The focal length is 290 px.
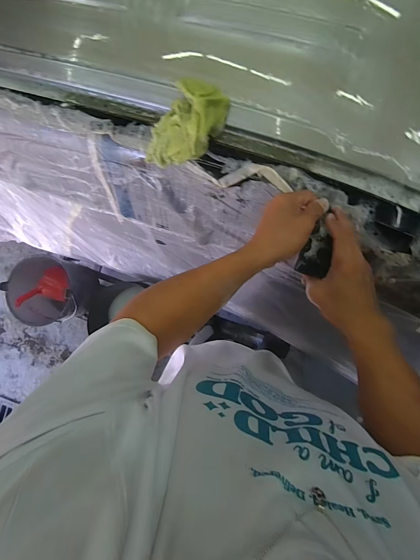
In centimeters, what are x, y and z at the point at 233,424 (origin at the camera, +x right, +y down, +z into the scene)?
(1.9, 11.4, 24.3)

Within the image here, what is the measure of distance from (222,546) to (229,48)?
650mm

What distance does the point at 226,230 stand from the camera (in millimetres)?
654

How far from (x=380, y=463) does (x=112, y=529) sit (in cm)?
23.3

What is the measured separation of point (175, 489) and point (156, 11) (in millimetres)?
694

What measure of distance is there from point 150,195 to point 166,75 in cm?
22.8

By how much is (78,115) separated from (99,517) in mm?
603

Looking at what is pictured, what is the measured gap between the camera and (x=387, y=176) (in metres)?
0.507

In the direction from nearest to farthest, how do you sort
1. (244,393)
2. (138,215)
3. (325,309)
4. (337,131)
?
1. (244,393)
2. (325,309)
3. (337,131)
4. (138,215)

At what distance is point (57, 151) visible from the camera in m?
0.594

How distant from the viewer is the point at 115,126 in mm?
516

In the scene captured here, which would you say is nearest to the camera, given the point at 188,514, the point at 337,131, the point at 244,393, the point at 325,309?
the point at 188,514

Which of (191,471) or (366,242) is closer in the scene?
(191,471)

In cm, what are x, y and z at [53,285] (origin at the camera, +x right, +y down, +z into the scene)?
(-76.0, 2.2, 140.2)

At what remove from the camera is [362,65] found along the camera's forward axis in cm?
47.7

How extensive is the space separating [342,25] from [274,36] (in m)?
0.112

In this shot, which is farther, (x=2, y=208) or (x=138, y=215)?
(x=2, y=208)

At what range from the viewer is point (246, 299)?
1085mm

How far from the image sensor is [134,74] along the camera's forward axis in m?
0.522

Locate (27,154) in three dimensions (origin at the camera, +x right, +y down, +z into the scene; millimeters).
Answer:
(-414, -285, 630)

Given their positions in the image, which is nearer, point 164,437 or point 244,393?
point 164,437

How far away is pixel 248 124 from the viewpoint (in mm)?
509

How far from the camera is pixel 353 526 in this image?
0.201 m
